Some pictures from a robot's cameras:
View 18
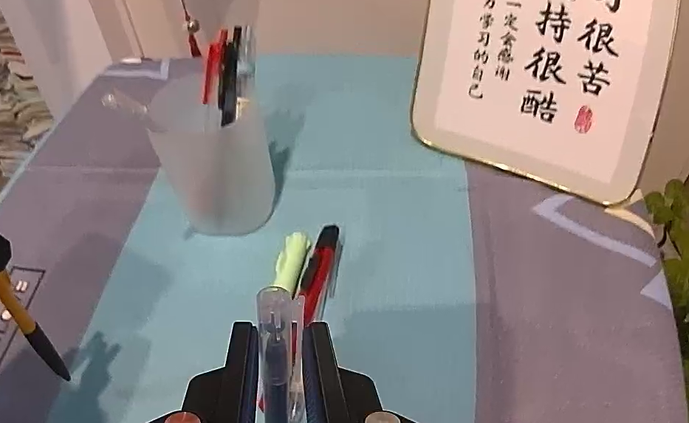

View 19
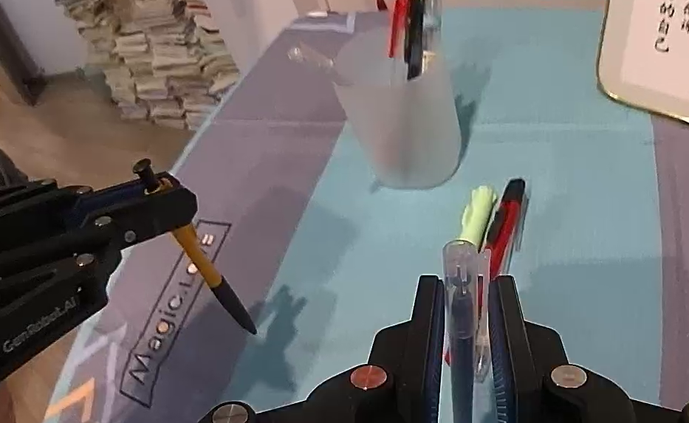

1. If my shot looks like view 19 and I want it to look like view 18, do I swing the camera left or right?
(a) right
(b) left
(a) right
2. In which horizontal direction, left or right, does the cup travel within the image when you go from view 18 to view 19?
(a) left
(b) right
(b) right
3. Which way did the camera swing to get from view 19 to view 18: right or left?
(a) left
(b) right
(b) right
